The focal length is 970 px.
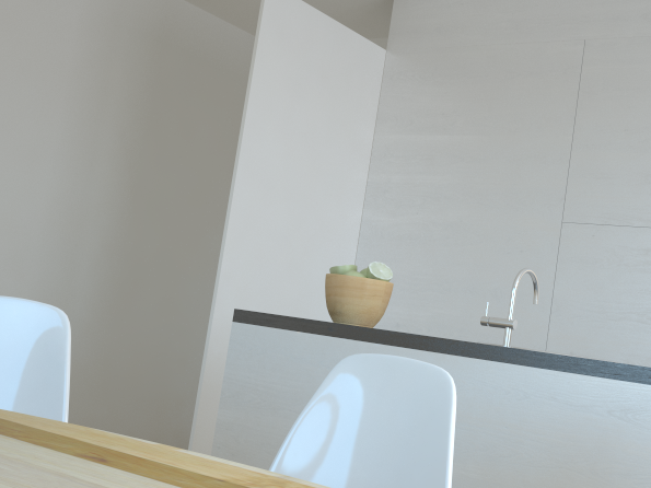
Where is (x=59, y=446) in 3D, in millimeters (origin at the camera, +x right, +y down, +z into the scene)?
(-353, 270, 1316)

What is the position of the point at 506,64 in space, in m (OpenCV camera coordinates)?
(0.87, -0.86, 4.59)

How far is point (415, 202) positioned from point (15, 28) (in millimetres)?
2147

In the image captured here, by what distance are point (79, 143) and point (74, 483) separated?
433cm

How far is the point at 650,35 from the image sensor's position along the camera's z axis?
4.18m

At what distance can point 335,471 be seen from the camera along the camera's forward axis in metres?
1.76

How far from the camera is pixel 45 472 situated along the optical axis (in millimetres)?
1124

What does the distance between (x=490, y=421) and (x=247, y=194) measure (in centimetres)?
212

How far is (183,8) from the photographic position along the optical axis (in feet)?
18.8

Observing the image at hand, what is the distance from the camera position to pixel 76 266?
17.2ft

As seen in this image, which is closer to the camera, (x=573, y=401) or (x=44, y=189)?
(x=573, y=401)

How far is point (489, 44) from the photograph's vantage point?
15.3 feet

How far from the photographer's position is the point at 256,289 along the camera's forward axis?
436cm

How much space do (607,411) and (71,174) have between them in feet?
12.0

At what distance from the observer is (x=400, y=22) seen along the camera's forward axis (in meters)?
5.00

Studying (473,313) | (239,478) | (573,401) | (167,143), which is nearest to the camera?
(239,478)

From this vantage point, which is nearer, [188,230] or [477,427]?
[477,427]

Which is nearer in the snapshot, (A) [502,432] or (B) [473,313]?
(A) [502,432]

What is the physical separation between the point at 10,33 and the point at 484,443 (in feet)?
11.4

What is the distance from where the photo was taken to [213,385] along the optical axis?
4.18m

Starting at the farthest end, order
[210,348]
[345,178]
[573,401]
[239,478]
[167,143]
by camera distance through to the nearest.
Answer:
[167,143] → [345,178] → [210,348] → [573,401] → [239,478]

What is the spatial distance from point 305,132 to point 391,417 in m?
2.94

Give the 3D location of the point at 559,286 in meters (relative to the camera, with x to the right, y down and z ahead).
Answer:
(1.04, 0.19, 4.25)
